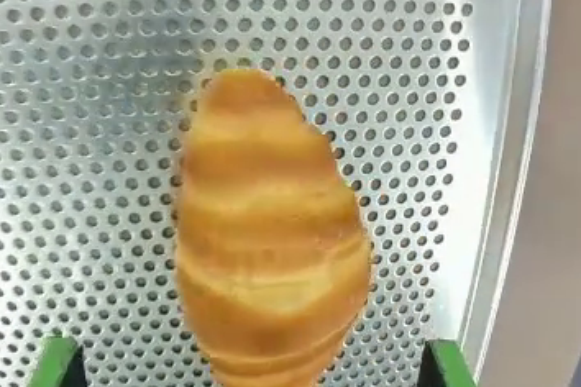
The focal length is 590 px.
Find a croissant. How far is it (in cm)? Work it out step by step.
Position in the image: (269, 241)
Endpoints: (174, 248), (371, 248)
Size in pixels = 371 − 174 = 197 px
Real size ≈ 6.6 cm
Distance = focal length × real size / size in pixels = 590 × 6.6 / 197 = 19.8 cm
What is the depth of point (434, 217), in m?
0.242
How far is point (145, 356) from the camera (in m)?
0.243
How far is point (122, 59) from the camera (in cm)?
19.5
